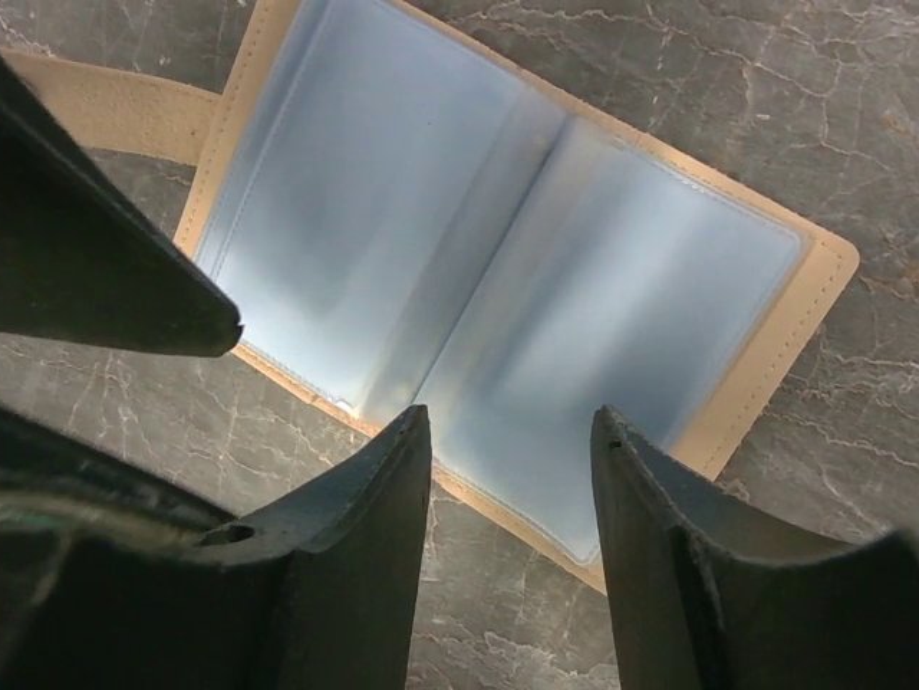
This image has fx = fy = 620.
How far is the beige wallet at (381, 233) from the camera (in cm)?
16.2
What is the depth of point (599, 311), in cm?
15.8
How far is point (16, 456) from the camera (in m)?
0.070
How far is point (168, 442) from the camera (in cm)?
19.0
